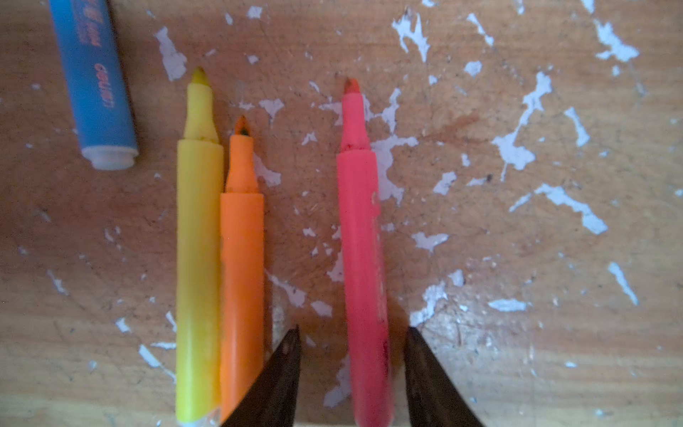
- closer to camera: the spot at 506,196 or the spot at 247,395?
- The spot at 247,395.
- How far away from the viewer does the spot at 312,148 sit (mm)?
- About 97 millimeters.
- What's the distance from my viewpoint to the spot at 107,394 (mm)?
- About 100 millimeters.
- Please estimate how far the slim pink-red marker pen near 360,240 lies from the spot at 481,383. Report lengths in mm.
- About 78 millimeters.
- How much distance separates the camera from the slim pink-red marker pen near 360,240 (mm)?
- About 84 millimeters.
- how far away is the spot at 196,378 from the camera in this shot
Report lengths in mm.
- About 86 millimeters.
